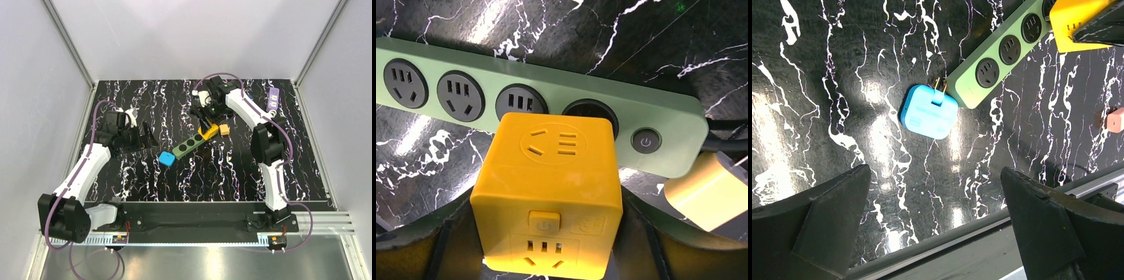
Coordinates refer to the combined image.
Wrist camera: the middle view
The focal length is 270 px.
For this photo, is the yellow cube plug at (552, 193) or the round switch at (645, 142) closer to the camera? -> the yellow cube plug
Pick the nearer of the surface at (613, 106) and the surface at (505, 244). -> the surface at (505, 244)
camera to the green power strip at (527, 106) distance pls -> approx. 17.3 centimetres
